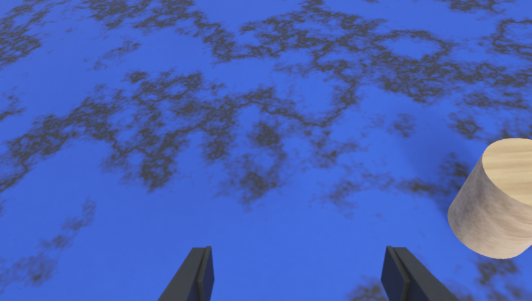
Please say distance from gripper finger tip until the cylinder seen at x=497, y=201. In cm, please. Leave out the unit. 12.8
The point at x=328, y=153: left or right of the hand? right
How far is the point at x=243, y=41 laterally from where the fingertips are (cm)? left: 4.6
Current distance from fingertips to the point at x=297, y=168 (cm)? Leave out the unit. 15.7
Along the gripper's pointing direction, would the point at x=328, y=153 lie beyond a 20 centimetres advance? no
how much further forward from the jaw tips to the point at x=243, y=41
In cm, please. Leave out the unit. 35.2
